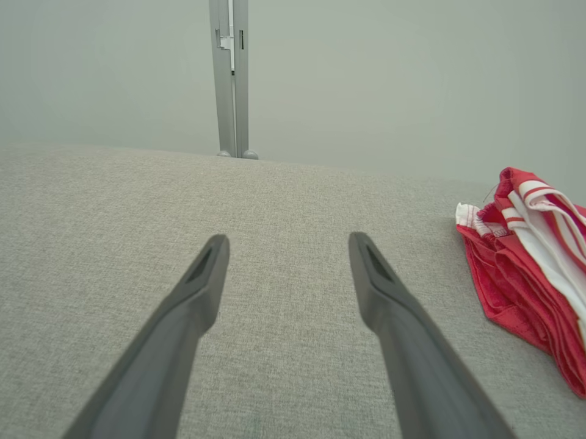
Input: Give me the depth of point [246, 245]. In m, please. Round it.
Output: 0.26 meters
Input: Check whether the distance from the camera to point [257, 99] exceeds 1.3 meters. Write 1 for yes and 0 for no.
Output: 0
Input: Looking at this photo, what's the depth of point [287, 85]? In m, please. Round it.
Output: 0.67 meters
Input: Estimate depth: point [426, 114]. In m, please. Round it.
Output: 0.69 meters
